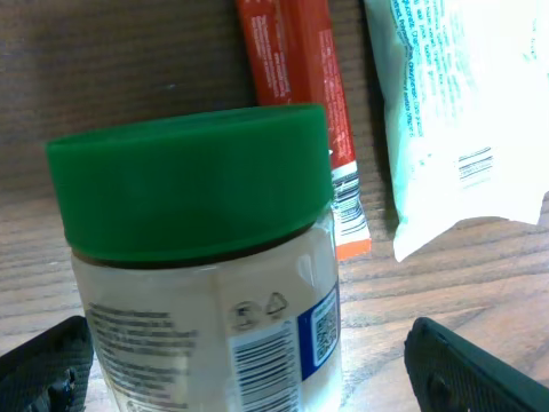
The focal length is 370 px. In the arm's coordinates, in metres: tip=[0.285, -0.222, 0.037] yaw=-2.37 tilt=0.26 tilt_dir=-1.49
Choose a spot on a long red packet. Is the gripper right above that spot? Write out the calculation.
Long red packet: at (287, 26)
Spot straight below the gripper: (242, 338)
Error right in the image: about 0.017 m
Error up in the image: about 0.079 m
Image right, in the arm's axes = (cos(yaw), sin(yaw)) = (cos(-2.37), sin(-2.37)) = (-0.717, -0.697)
Image up, in the arm's axes = (-sin(yaw), cos(yaw)) = (0.697, -0.717)
Move = error right * image right + error up * image up = 0.017 * (-0.717, -0.697) + 0.079 * (0.697, -0.717) = (0.043, -0.068) m
Goal = tip + move = (0.285, -0.222) + (0.043, -0.068) = (0.328, -0.290) m
Distance to move = sqrt(0.043^2 + (-0.068)^2) = 0.080 m
Lined up (within 0.02 m)? 0.080 >= 0.02, so no
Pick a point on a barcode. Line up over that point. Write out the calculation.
Barcode: at (264, 349)
Spot straight below the gripper: (242, 338)
Error right in the image: about 0.001 m
Error up in the image: about 0.012 m, ignoring height (the point only appears below the landing spot because of the viewpoint)
Image right, in the arm's axes = (cos(yaw), sin(yaw)) = (cos(-2.37), sin(-2.37)) = (-0.717, -0.697)
Image up, in the arm's axes = (-sin(yaw), cos(yaw)) = (0.697, -0.717)
Move = error right * image right + error up * image up = 0.001 * (-0.717, -0.697) + 0.012 * (0.697, -0.717) = (0.008, -0.009) m
Goal = tip + move = (0.285, -0.222) + (0.008, -0.009) = (0.293, -0.231) m
Distance to move = sqrt(0.008^2 + (-0.009)^2) = 0.012 m
Lined up to begin with (within 0.02 m)? 0.012 < 0.02, so yes
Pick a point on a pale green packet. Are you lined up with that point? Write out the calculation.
Pale green packet: at (496, 131)
Spot straight below the gripper: (242, 338)
Error right in the image: about 0.083 m
Error up in the image: about 0.051 m
Image right, in the arm's axes = (cos(yaw), sin(yaw)) = (cos(-2.37), sin(-2.37)) = (-0.717, -0.697)
Image up, in the arm's axes = (-sin(yaw), cos(yaw)) = (0.697, -0.717)
Move = error right * image right + error up * image up = 0.083 * (-0.717, -0.697) + 0.051 * (0.697, -0.717) = (-0.024, -0.094) m
Goal = tip + move = (0.285, -0.222) + (-0.024, -0.094) = (0.261, -0.316) m
Distance to move = sqrt((-0.024)^2 + (-0.094)^2) = 0.097 m
Lined up (within 0.02 m)? 0.097 >= 0.02, so no
